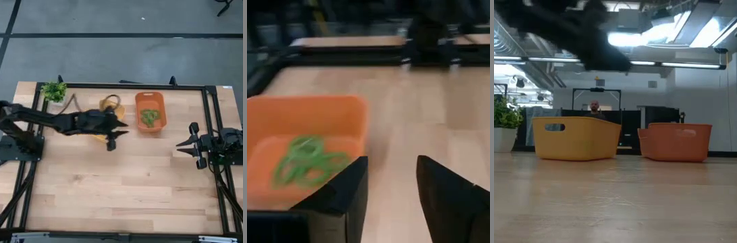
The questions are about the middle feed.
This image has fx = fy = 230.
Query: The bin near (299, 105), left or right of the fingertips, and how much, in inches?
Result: Left by 4.6 in
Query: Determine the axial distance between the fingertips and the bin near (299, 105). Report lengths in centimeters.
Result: Approx. 23.4 cm
